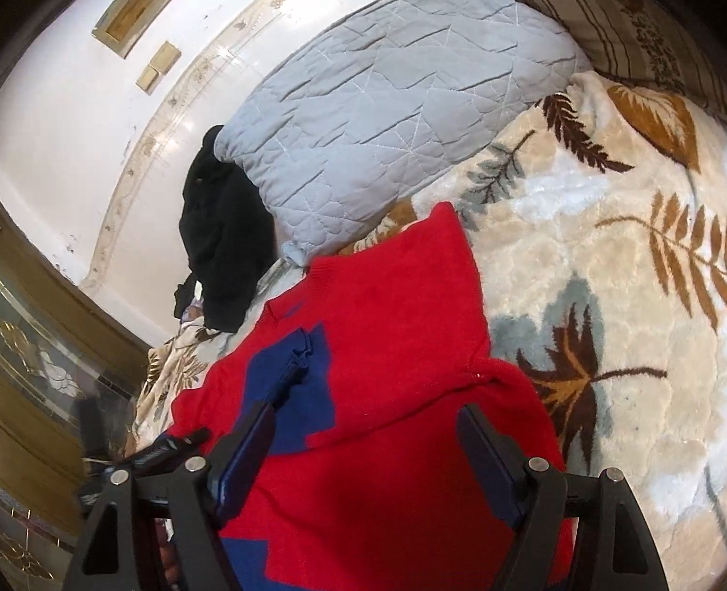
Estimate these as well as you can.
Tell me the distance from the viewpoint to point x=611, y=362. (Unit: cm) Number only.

10.5

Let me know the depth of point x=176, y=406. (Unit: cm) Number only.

37.2

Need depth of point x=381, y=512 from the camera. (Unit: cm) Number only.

13.0

